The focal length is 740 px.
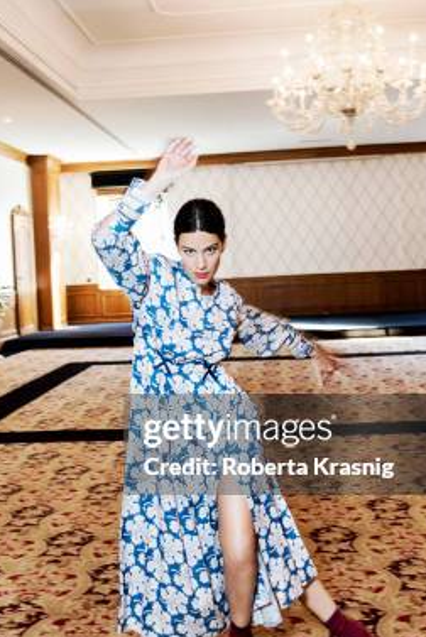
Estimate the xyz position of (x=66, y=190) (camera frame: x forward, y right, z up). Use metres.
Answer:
(14.36, -2.88, 2.54)

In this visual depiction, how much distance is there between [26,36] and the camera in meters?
7.14

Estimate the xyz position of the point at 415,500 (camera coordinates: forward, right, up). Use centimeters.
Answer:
(383, 103, -92)

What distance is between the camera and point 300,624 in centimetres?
262

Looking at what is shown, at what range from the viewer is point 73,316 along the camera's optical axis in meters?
14.5

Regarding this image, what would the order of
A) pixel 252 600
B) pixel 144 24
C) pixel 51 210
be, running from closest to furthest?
pixel 252 600 → pixel 144 24 → pixel 51 210

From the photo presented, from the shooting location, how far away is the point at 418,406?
603cm

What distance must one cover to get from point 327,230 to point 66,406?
839 centimetres

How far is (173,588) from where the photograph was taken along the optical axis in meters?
2.21

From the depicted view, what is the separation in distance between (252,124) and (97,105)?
2.76 meters

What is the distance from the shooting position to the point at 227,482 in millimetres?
2091

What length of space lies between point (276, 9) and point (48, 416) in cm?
482

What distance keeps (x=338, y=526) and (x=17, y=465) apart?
7.33 ft

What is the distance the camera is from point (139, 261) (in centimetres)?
202

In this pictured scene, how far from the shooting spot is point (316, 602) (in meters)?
2.19

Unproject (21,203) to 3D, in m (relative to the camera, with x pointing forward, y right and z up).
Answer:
(12.80, -3.37, 2.02)

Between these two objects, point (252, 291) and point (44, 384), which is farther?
point (252, 291)

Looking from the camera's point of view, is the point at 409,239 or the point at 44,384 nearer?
the point at 44,384

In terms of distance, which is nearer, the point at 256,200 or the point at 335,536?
the point at 335,536

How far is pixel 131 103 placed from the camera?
9314 millimetres

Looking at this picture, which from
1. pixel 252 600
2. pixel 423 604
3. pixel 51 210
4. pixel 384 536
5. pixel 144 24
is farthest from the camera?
pixel 51 210

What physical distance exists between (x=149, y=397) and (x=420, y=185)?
12733 millimetres

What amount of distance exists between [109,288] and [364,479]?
10.6 meters
